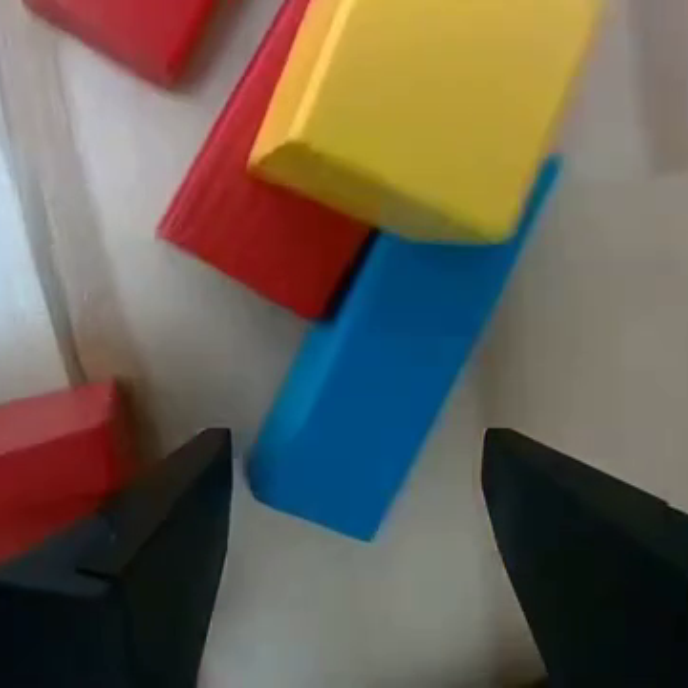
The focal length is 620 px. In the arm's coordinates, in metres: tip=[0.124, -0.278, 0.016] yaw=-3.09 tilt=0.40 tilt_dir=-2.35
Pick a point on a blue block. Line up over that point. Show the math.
Blue block: pixel (394, 373)
Where the gripper would land: (351, 457)
Gap right in the image ≈ 0.002 m
Gap up in the image ≈ 0.016 m
Image right, in the arm's axes = (cos(yaw), sin(yaw)) = (cos(-3.09), sin(-3.09)) = (-0.999, -0.052)
Image up, in the arm's axes = (-sin(yaw), cos(yaw)) = (0.052, -0.999)
Move = gap right × image right + gap up × image up = 0.002 × (-0.999, -0.052) + 0.016 × (0.052, -0.999) = (-0.001, -0.016) m
New position = tip + move = (0.124, -0.278) + (-0.001, -0.016) = (0.123, -0.294) m
Distance to move = √((-0.001)² + (-0.016)²) = 0.016 m
Lined up to begin with (within 0.02 m)? 0.016 < 0.02, so yes
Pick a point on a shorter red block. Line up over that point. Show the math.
Shorter red block: pixel (4, 469)
Where the gripper would land: (351, 457)
Gap right in the image ≈ -0.054 m
Gap up in the image ≈ 0.006 m
Image right, in the arm's axes = (cos(yaw), sin(yaw)) = (cos(-3.09), sin(-3.09)) = (-0.999, -0.052)
Image up, in the arm's axes = (-sin(yaw), cos(yaw)) = (0.052, -0.999)
Move = gap right × image right + gap up × image up = -0.054 × (-0.999, -0.052) + 0.006 × (0.052, -0.999) = (0.054, -0.003) m
New position = tip + move = (0.124, -0.278) + (0.054, -0.003) = (0.178, -0.281) m
Distance to move = √(0.054² + (-0.003)²) = 0.054 m
Lined up to begin with (within 0.02 m)? 0.054 ≥ 0.02, so no
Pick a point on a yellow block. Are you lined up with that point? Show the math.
Yellow block: pixel (421, 106)
Where the gripper would land: (351, 457)
Gap right in the image ≈ -0.009 m (as if seen from straight overhead; perspective puts the point's pixel right of the landing spot)
Gap up in the image ≈ 0.048 m
Image right, in the arm's axes = (cos(yaw), sin(yaw)) = (cos(-3.09), sin(-3.09)) = (-0.999, -0.052)
Image up, in the arm's axes = (-sin(yaw), cos(yaw)) = (0.052, -0.999)
Move = gap right × image right + gap up × image up = -0.009 × (-0.999, -0.052) + 0.048 × (0.052, -0.999) = (0.011, -0.047) m
New position = tip + move = (0.124, -0.278) + (0.011, -0.047) = (0.135, -0.325) m
Distance to move = √(0.011² + (-0.047)²) = 0.048 m
Lined up (within 0.02 m)? 0.048 ≥ 0.02, so no
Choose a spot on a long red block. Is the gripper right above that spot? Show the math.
Long red block: pixel (258, 201)
Where the gripper would land: (351, 457)
Gap right in the image ≈ -0.019 m
Gap up in the image ≈ 0.042 m
Image right, in the arm's axes = (cos(yaw), sin(yaw)) = (cos(-3.09), sin(-3.09)) = (-0.999, -0.052)
Image up, in the arm's axes = (-sin(yaw), cos(yaw)) = (0.052, -0.999)
Move = gap right × image right + gap up × image up = -0.019 × (-0.999, -0.052) + 0.042 × (0.052, -0.999) = (0.021, -0.041) m
New position = tip + move = (0.124, -0.278) + (0.021, -0.041) = (0.145, -0.319) m
Distance to move = √(0.021² + (-0.041)²) = 0.046 m
Lined up (within 0.02 m)? 0.046 ≥ 0.02, so no
